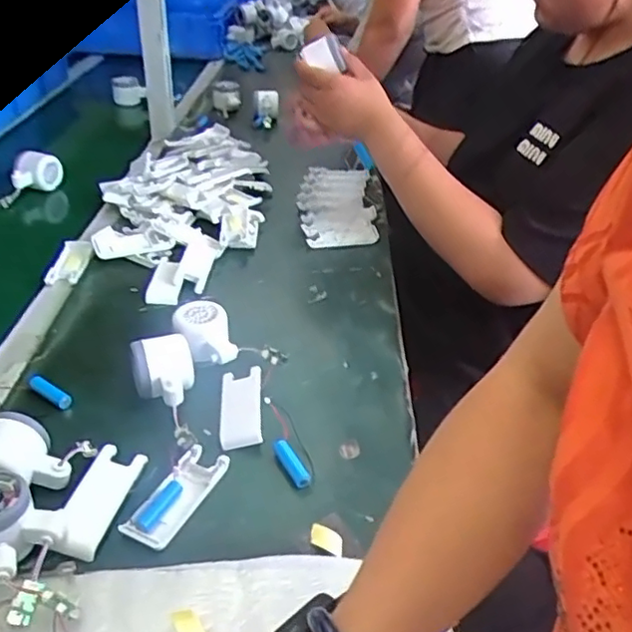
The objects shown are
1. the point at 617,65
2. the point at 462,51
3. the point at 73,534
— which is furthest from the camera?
the point at 462,51

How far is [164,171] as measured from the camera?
1.032 metres

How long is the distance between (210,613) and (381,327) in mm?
395

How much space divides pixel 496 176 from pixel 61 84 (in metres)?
1.028

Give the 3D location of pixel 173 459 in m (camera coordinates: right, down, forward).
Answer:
(-0.128, 0.129, 0.576)

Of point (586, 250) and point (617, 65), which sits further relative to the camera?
point (617, 65)

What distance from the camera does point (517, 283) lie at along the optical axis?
2.795 ft

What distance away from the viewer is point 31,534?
1.565ft

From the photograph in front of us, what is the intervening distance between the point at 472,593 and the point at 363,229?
2.260 ft

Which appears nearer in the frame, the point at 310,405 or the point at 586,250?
the point at 586,250

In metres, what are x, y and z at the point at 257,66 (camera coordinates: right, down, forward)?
(-0.168, -0.719, 1.840)

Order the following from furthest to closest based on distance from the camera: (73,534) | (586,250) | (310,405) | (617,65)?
(617,65), (310,405), (73,534), (586,250)

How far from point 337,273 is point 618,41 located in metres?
0.492

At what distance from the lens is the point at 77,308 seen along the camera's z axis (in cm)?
75.2

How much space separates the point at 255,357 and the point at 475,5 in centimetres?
92.4

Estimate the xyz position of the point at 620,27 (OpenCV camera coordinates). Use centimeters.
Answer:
(40.6, -38.5, 85.2)

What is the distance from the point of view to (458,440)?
1.074 ft

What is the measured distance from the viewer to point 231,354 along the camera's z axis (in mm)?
665

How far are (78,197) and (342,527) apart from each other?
0.722 m

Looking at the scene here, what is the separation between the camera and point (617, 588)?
0.679 feet

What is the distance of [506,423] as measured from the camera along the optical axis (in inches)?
12.92

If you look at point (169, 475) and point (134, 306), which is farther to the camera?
point (134, 306)

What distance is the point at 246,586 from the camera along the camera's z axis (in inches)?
18.45
